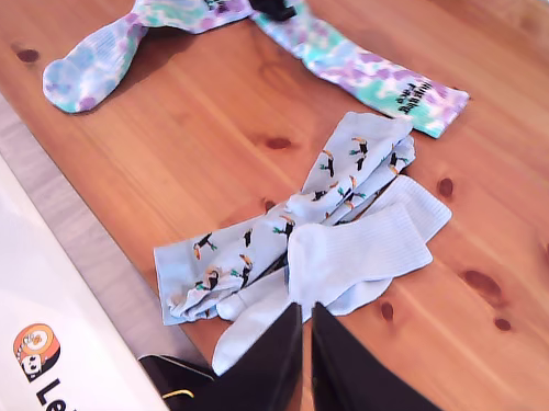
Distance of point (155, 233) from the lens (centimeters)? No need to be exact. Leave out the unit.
51
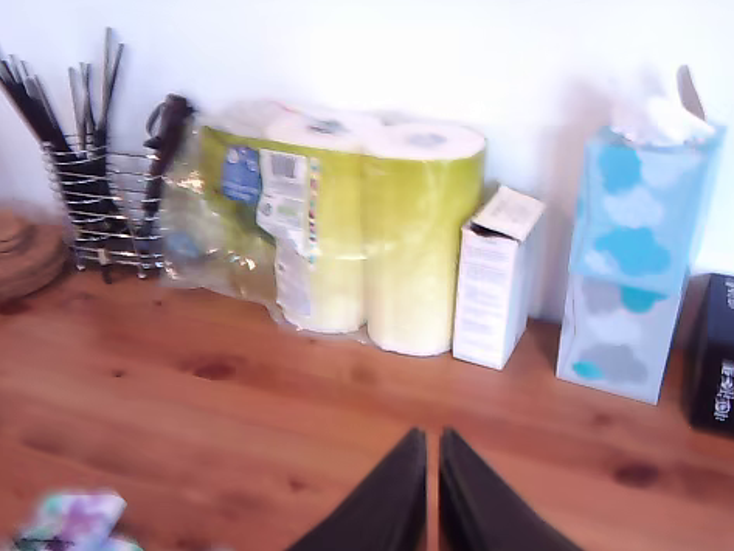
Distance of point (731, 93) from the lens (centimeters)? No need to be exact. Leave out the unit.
60
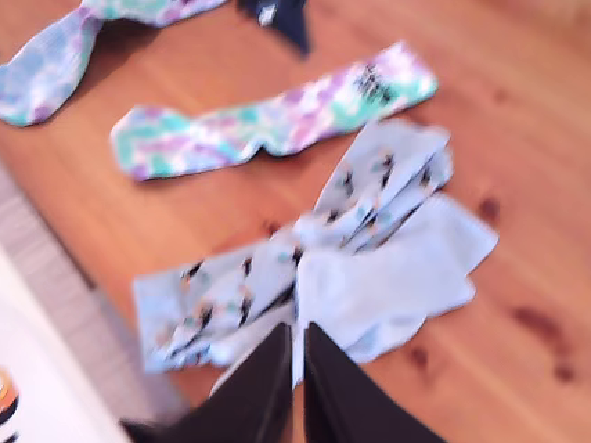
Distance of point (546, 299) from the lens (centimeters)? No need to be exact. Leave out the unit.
48
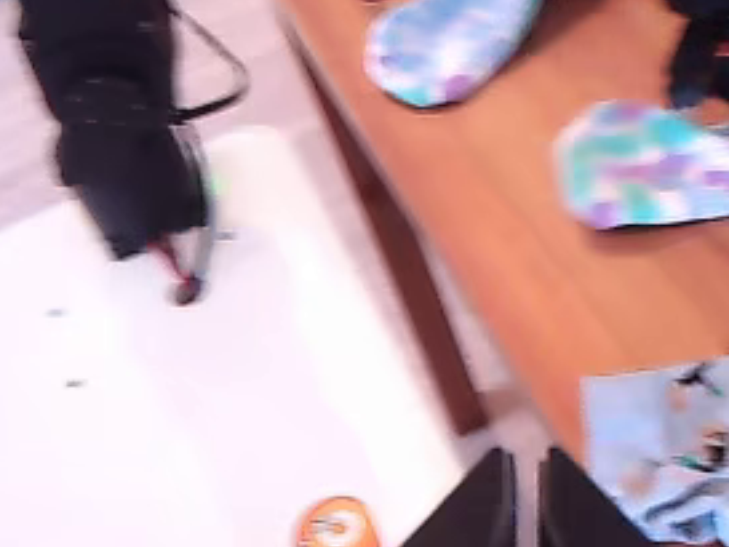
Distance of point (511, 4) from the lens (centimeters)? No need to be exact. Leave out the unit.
69
